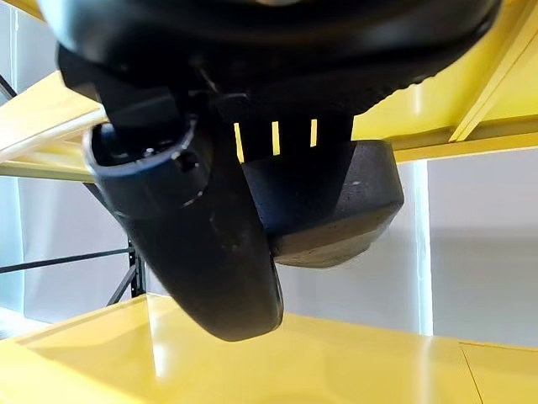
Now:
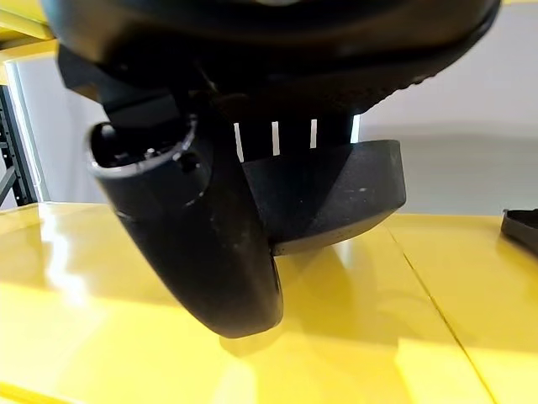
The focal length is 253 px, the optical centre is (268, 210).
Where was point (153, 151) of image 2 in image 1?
on the gripper
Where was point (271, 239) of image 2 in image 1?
on the gripper
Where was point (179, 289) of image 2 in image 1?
on the gripper
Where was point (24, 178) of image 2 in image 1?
[140, 274]
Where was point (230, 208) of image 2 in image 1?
on the gripper
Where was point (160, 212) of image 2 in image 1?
on the gripper
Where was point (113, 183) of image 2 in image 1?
on the gripper
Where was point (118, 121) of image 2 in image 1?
on the gripper
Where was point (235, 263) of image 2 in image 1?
on the gripper
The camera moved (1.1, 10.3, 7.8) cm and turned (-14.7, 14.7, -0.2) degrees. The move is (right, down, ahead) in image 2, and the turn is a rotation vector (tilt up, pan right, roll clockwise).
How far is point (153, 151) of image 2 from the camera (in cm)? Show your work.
In image 1: it moves with the camera, so can't triangulate
Depth ≈ 5.5 cm
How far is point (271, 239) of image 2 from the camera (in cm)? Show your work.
In image 1: it moves with the camera, so can't triangulate
Depth ≈ 8.3 cm
